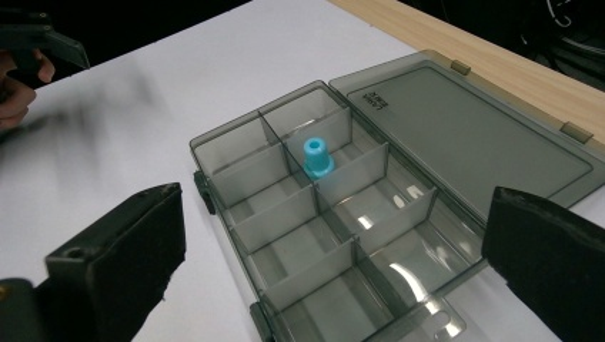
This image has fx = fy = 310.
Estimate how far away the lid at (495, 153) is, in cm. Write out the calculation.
Actual size ≈ 19.6 cm
Edges: (376, 67), (568, 205)
Size in the image = sqrt((568 - 376)^2 + (205 - 67)^2) = 236 px
Distance from the camera = focal length * actual size / size in the image = 310 * 19.6 / 236 = 25.7 cm
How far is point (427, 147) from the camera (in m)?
0.26
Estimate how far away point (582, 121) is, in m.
0.28
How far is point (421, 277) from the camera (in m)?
0.20
